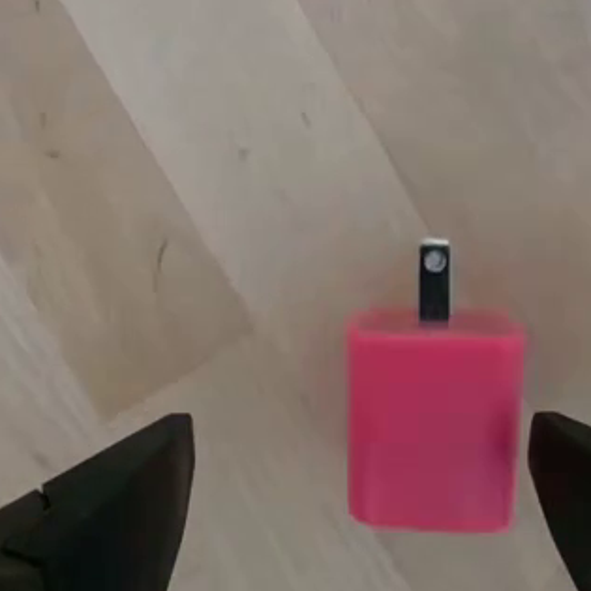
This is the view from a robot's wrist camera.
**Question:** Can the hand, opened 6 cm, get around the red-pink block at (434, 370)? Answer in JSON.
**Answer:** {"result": true}

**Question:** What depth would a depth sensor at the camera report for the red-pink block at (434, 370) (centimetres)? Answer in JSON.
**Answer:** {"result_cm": 10.8}

